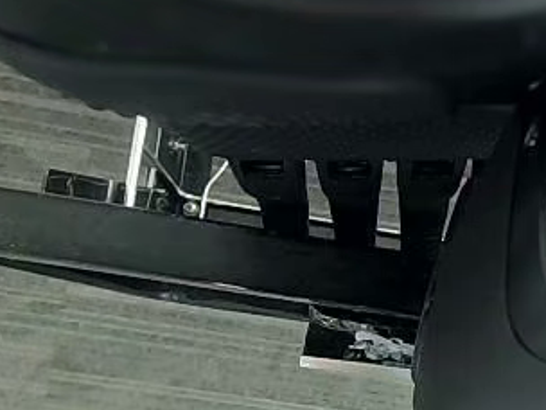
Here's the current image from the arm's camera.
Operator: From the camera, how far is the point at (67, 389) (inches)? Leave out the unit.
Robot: 29.2
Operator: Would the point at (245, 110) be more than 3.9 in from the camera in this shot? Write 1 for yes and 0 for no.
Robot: 0
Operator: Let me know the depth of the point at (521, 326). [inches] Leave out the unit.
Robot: 2.4
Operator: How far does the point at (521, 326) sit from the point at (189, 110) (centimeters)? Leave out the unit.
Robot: 5.0
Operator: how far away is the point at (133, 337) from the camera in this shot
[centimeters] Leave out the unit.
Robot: 74.3
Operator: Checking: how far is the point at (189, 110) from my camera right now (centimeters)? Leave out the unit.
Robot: 7.4
